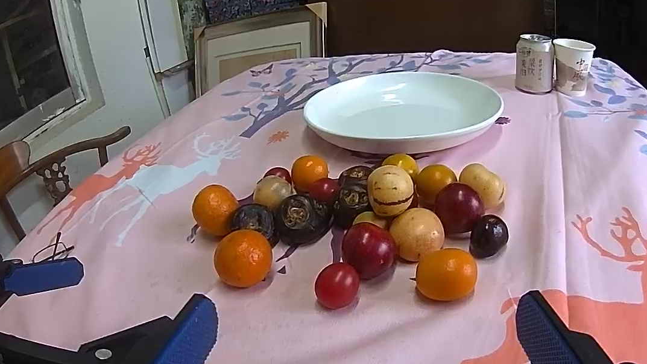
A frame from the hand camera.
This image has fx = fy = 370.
A gripper closing on the small red tomato at column 337, row 282 needs an opening of about 3.1 centimetres.
Weighing the small red tomato at column 337, row 282 against the white plate at column 398, row 110 for camera distance, the nearer is the small red tomato.
Looking through the camera, the can at column 535, row 51 is about 51.4 centimetres away.
